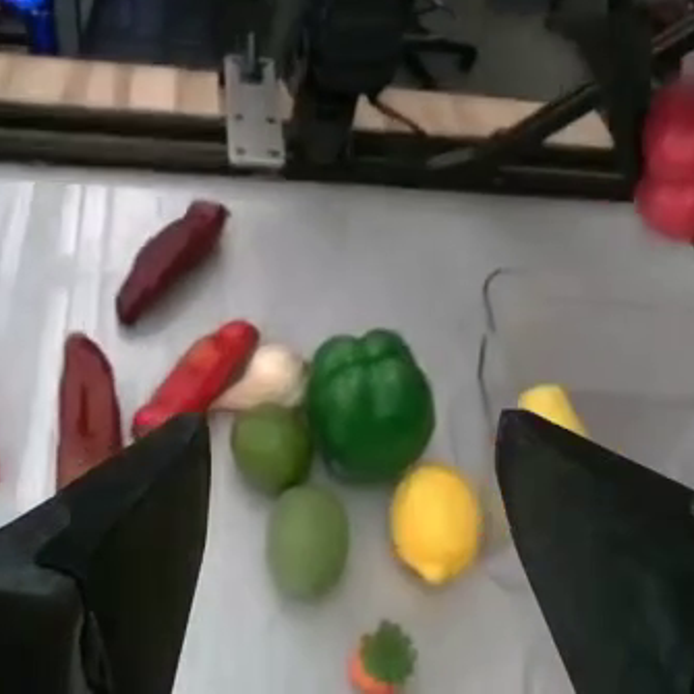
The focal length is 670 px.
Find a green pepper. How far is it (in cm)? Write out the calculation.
Pixel: (365, 394)
Edge pixels: (358, 339), (382, 482)
Span in the image = sqrt((382 - 358)^2 + (482 - 339)^2) = 145 px
Real span ≈ 8.5 cm
Depth = focal length * real span / span in the image = 670 * 8.5 / 145 = 39.3 cm
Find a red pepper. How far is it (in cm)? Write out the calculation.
Pixel: (210, 365)
Edge pixels: (176, 362), (214, 400)
Span in the image = sqrt((214 - 176)^2 + (400 - 362)^2) = 54 px
Real span ≈ 3.4 cm
Depth = focal length * real span / span in the image = 670 * 3.4 / 54 = 42.2 cm
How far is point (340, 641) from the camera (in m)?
0.353
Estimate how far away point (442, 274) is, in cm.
56.3
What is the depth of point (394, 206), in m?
0.616
